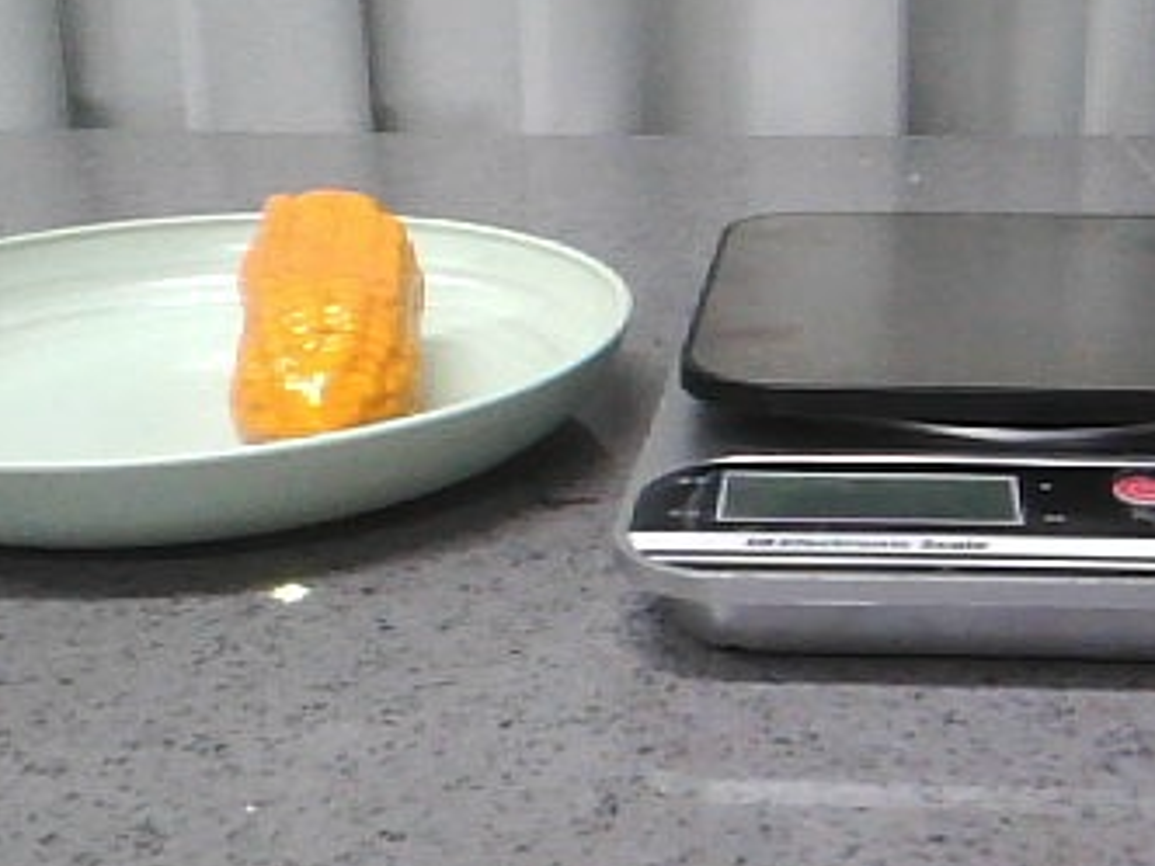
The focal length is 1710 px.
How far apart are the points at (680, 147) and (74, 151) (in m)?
0.280
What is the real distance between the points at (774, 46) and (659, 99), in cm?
7.4
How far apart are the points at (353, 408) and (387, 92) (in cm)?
51.8
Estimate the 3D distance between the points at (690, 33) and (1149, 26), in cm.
21.9
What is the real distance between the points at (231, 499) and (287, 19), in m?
0.506
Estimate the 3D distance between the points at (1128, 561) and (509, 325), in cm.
22.7
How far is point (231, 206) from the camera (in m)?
0.775
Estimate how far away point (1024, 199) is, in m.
0.838
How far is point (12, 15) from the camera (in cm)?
75.0
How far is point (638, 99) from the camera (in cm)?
79.4
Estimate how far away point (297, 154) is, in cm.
76.6
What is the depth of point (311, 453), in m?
0.319
